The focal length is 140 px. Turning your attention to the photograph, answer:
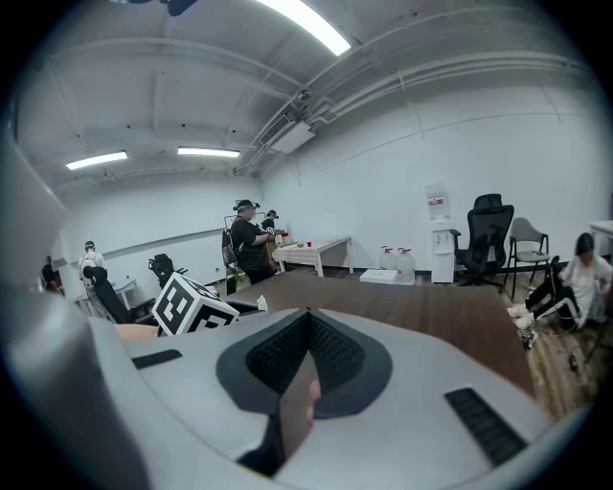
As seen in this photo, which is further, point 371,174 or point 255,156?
point 255,156

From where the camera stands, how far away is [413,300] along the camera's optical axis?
44.6 cm

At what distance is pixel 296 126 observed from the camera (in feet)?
7.778

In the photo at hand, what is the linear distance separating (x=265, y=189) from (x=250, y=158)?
114.3 centimetres

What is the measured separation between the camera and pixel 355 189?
2.586 meters

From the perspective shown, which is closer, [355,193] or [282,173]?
[355,193]

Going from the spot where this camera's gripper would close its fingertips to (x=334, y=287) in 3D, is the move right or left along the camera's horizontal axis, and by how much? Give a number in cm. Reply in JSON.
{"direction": "right", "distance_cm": 14.9}

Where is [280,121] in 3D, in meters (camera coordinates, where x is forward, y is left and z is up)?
(2.235, 0.521, 2.220)

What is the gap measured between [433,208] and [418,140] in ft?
3.600

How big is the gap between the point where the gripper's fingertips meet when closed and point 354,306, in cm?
51.3

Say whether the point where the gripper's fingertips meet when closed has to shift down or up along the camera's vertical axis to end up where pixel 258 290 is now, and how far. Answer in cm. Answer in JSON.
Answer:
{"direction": "down", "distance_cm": 27.4}

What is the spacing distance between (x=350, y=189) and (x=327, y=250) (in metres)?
1.475

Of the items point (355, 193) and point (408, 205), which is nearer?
point (408, 205)

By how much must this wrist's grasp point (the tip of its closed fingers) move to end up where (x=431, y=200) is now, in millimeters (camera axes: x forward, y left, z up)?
(1540, -1751, 609)

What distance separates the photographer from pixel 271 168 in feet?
14.040

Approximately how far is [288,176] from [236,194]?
1884 mm

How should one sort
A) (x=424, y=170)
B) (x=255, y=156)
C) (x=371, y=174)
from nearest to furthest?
(x=424, y=170) < (x=371, y=174) < (x=255, y=156)

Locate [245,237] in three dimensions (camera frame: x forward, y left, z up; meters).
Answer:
(1.609, 0.726, 0.023)

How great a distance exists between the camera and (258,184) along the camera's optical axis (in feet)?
15.961

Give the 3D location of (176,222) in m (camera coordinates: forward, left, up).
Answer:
(3.061, 3.489, 0.460)

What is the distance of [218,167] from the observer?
3559mm

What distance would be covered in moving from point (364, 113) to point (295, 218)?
9.556 ft

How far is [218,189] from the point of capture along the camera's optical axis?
389.1cm

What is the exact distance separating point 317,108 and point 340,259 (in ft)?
10.097

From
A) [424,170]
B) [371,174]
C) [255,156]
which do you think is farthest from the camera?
[255,156]

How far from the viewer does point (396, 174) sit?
203.8 cm

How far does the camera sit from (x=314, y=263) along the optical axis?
2175 mm
